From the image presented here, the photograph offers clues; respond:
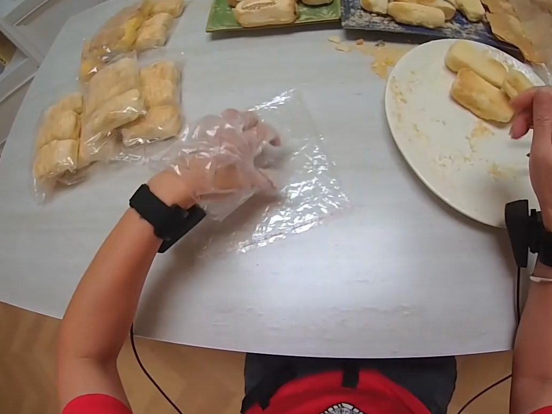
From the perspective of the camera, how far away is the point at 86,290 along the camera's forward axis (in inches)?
10.38

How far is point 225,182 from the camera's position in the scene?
1.040 ft

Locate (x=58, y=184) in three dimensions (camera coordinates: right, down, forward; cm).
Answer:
(-37.2, -4.6, 46.8)

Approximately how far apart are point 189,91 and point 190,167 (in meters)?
0.248

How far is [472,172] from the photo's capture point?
356 mm

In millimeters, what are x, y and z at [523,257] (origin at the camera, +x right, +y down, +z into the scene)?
(271, 49, 279)

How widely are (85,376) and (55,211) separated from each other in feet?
1.117

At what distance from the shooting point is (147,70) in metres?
0.494

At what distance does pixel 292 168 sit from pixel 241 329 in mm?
207

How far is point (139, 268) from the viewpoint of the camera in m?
0.276

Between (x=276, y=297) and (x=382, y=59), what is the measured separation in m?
0.379

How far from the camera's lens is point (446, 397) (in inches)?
18.24

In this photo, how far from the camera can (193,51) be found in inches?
20.44

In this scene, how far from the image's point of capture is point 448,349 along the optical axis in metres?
0.312

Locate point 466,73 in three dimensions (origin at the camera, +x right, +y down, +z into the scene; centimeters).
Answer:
(26.4, -19.3, 37.4)

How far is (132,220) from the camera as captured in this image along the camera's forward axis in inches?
11.00
